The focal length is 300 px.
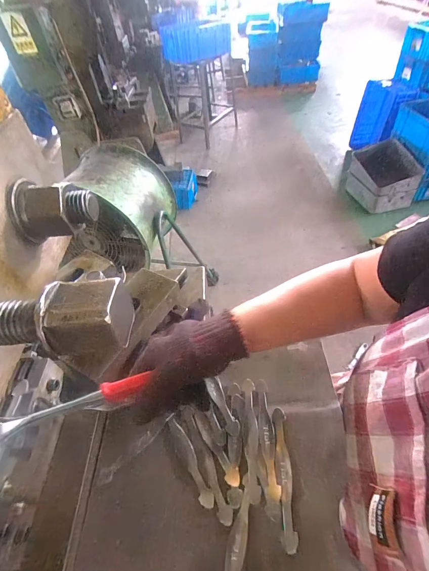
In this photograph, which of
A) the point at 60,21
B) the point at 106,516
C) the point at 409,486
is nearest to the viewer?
the point at 409,486

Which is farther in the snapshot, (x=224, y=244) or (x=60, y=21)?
(x=224, y=244)

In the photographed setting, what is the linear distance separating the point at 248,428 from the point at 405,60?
2674 mm

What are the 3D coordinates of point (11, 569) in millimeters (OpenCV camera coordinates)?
(-206, 289, 304)

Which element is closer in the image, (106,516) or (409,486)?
(409,486)

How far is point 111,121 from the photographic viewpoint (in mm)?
1561

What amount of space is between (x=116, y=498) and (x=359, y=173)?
2.240m

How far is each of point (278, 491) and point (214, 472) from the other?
0.080 metres

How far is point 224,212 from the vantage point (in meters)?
1.833

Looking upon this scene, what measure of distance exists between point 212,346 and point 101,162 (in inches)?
35.86

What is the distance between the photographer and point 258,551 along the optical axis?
317mm

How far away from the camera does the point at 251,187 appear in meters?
1.926

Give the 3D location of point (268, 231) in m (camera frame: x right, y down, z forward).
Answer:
(0.319, -0.319, 1.765)

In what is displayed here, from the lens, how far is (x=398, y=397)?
240 mm

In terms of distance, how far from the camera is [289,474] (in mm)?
359

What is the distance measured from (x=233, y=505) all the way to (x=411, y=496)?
0.704ft

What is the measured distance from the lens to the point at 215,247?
1722mm

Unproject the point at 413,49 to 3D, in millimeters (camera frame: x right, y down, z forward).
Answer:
(1315, -1563, 1976)

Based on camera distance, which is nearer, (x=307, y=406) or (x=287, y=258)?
(x=307, y=406)

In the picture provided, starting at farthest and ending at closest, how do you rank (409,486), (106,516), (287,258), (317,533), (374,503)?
1. (287,258)
2. (106,516)
3. (317,533)
4. (374,503)
5. (409,486)

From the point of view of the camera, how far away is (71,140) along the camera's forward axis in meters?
1.682

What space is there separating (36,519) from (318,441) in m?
0.336

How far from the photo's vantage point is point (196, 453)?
15.58 inches
